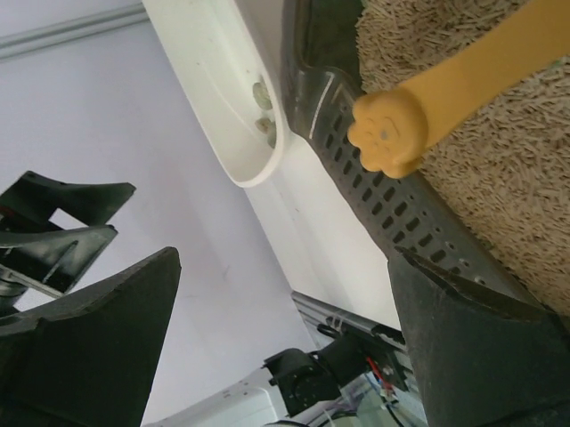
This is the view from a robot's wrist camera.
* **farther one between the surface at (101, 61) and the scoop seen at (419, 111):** The surface at (101, 61)
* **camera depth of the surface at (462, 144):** 19 cm
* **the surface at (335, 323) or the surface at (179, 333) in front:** The surface at (335, 323)
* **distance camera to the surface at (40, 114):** 71 cm
